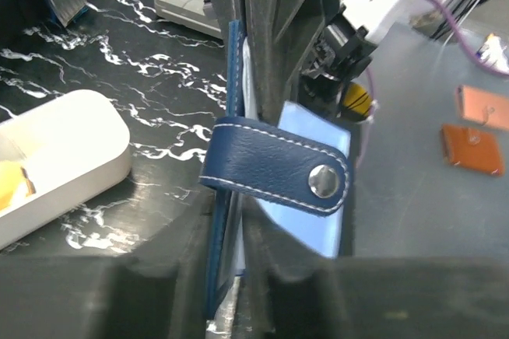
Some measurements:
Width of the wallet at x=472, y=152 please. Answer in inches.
4.4 in
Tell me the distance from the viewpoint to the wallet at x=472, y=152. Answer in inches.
22.6 in
